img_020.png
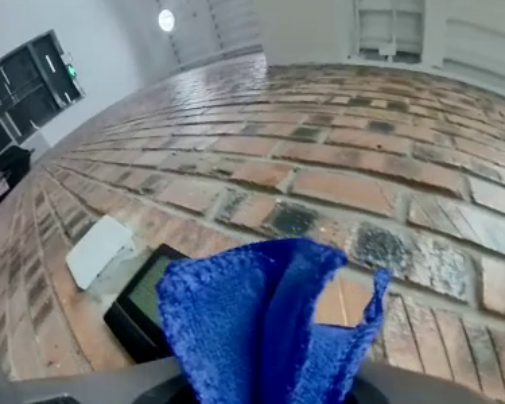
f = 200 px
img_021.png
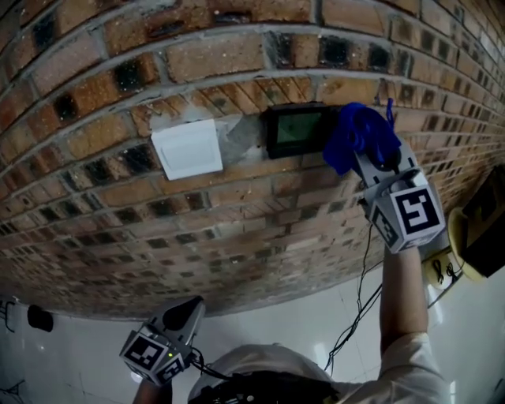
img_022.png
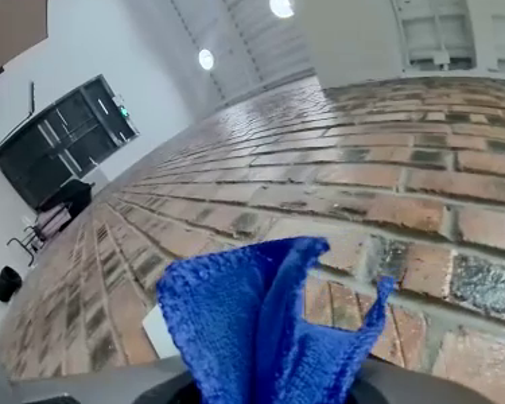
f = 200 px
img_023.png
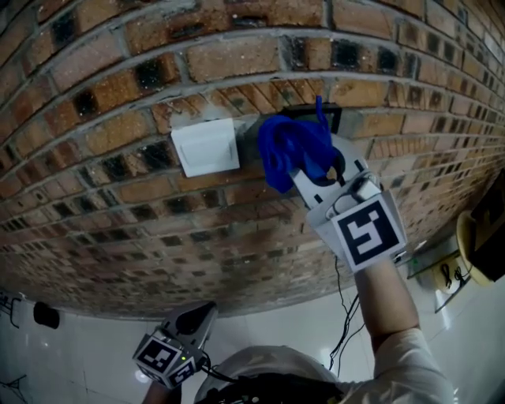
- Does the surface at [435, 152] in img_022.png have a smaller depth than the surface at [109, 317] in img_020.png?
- no
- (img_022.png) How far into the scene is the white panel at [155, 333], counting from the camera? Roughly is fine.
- 167mm
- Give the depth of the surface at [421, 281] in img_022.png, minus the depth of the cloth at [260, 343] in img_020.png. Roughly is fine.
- 43mm
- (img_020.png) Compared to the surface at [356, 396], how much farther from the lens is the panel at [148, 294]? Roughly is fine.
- 101mm
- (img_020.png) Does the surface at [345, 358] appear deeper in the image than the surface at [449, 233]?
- no
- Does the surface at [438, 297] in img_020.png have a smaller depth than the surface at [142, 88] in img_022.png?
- yes
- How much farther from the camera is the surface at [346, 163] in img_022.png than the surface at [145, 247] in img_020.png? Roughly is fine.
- 70mm
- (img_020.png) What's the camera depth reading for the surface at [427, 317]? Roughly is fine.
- 88mm
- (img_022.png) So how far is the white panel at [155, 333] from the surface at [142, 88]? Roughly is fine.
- 5143mm
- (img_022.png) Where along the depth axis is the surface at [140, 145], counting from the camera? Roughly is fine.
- 4256mm
